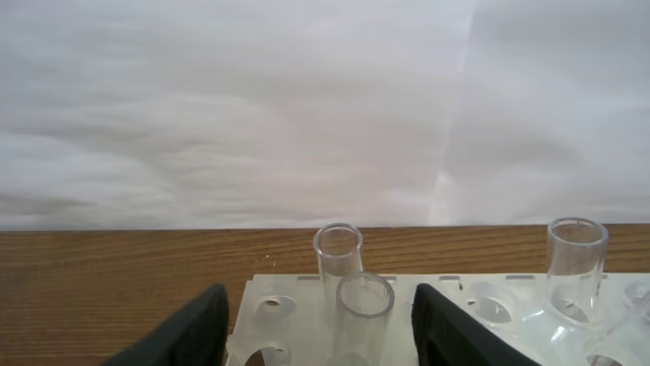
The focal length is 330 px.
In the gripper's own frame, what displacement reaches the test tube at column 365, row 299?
18 millimetres right, 36 millimetres down, 38 millimetres forward
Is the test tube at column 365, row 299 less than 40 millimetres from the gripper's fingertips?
nope
